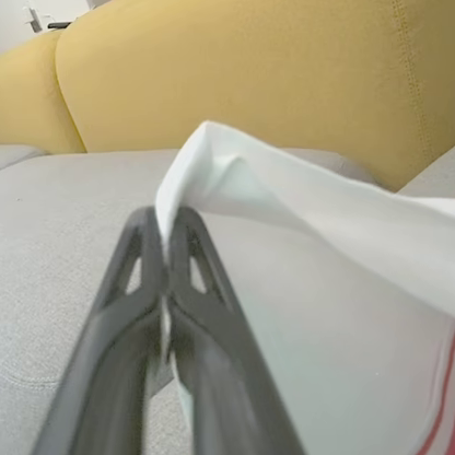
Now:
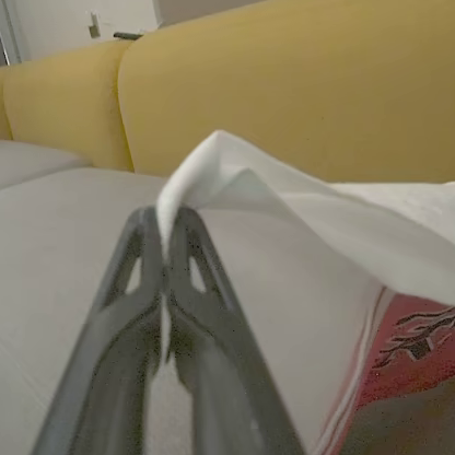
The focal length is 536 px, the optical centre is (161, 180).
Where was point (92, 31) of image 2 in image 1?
[34, 25]
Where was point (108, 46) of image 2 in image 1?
[43, 38]
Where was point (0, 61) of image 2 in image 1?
out of view
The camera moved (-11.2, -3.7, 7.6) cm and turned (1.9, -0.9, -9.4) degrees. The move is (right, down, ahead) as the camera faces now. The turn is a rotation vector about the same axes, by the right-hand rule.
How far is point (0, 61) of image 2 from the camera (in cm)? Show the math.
In image 1: out of view, so can't triangulate
Depth ~ 336.4 cm
